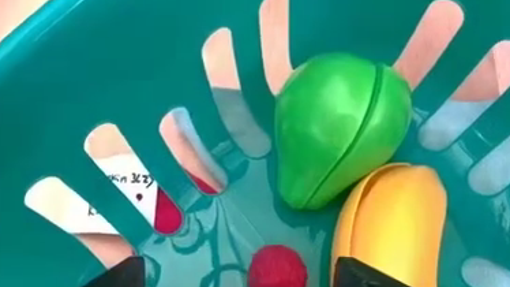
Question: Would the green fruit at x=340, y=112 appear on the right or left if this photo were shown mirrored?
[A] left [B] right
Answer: [A]

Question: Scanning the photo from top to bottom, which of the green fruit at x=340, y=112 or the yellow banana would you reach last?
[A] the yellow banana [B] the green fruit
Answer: [A]

